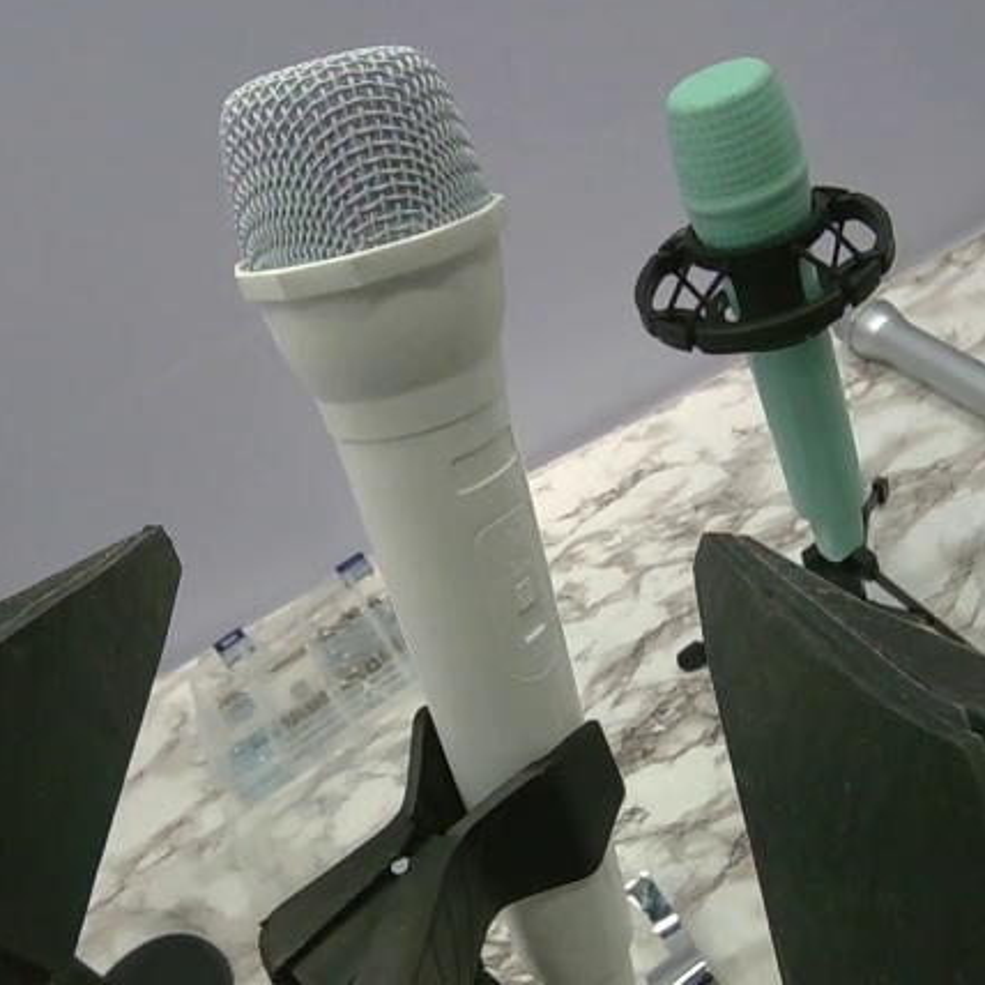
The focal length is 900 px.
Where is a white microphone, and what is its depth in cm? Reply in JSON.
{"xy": [369, 219], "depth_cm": 14.3}
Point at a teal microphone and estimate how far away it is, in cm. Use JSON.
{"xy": [742, 169], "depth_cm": 30.2}
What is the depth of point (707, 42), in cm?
69.4
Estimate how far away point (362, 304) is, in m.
0.147
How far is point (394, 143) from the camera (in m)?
0.143
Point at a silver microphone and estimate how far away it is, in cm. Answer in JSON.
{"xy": [880, 334], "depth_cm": 71.8}
